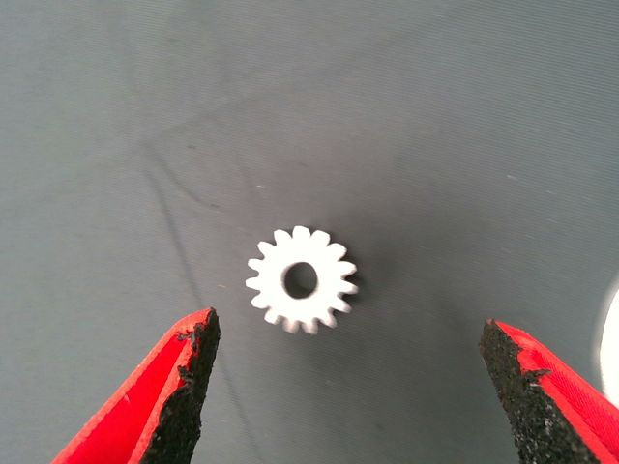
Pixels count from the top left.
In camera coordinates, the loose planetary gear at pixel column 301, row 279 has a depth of 16 centimeters.
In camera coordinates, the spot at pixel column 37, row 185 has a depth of 18 centimeters.
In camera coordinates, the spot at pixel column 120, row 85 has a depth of 17 centimeters.
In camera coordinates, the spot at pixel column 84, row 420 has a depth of 18 centimeters.
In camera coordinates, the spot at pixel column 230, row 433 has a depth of 17 centimeters.
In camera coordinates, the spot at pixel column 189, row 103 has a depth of 17 centimeters.
